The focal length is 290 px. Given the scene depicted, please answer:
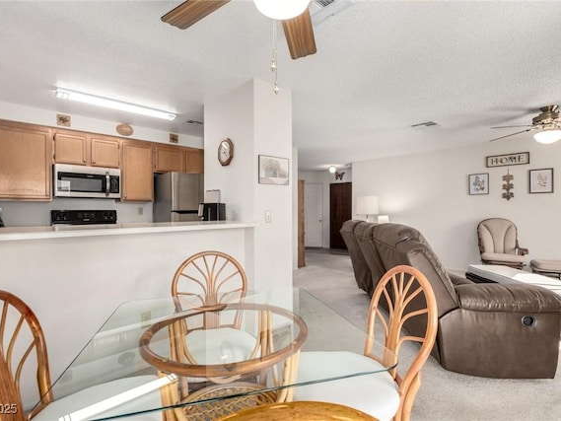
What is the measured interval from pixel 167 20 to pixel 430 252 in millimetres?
2133

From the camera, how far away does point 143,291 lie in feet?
7.22

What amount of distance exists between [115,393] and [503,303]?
7.59 ft

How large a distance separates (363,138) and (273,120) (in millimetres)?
2645

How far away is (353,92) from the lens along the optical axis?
297 centimetres

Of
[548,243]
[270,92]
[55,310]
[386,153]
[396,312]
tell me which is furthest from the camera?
[386,153]

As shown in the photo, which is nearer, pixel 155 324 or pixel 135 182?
pixel 155 324

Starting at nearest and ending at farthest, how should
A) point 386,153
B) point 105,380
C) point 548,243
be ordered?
point 105,380 < point 548,243 < point 386,153

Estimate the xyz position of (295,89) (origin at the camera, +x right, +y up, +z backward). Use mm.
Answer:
(143, 1191, -2895)

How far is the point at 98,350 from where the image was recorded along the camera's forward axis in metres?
1.25

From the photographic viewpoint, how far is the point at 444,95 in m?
3.06

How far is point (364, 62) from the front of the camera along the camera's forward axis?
2.35 metres

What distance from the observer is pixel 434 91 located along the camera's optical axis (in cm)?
295

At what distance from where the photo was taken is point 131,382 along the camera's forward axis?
1102mm

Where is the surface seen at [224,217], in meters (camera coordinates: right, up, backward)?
(-0.57, -0.07, -2.94)

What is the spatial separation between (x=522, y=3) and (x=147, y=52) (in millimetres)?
2405

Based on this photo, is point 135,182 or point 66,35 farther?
point 135,182

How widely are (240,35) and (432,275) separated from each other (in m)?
2.10

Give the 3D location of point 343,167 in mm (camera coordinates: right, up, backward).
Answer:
(1736, 1200, -8163)

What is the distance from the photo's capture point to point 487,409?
1755 mm

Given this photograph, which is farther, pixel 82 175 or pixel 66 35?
pixel 82 175

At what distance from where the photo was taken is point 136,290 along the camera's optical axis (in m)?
2.17

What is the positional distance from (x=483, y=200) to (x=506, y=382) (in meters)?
4.15
